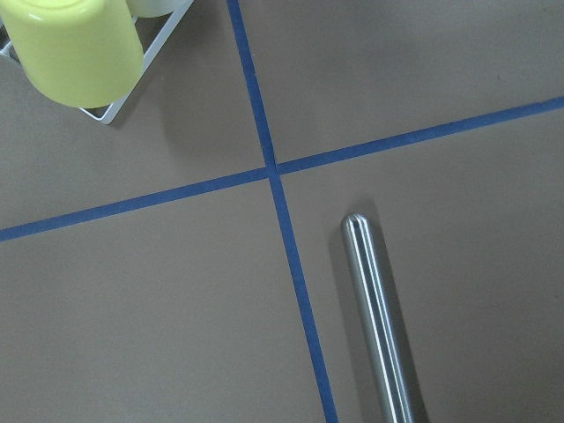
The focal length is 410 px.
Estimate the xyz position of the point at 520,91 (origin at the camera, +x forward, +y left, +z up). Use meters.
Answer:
(0.345, -0.201, 0.104)

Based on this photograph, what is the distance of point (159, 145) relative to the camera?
34.9cm

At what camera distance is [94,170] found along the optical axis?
1.146ft

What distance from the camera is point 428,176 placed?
0.345 metres

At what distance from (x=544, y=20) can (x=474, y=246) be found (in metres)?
0.202

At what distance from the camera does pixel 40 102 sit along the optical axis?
0.352 m

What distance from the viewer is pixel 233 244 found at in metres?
0.345

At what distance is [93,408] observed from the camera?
1.125 feet

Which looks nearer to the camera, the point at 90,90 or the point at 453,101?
the point at 90,90

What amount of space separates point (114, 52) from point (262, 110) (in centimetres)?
13.8

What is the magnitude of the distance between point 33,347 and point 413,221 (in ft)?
1.108

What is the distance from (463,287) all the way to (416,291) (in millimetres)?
39

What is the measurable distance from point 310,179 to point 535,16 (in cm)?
23.7

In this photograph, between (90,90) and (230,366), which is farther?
(230,366)

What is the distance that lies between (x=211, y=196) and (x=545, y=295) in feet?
0.955

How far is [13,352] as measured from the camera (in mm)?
346

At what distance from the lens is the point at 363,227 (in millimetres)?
330

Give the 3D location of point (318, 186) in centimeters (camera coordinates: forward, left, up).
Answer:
(34.6, -3.0, 2.3)

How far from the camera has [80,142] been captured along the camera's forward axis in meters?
0.350

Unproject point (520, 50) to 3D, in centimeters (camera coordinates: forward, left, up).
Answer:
(34.6, -20.2, 13.9)
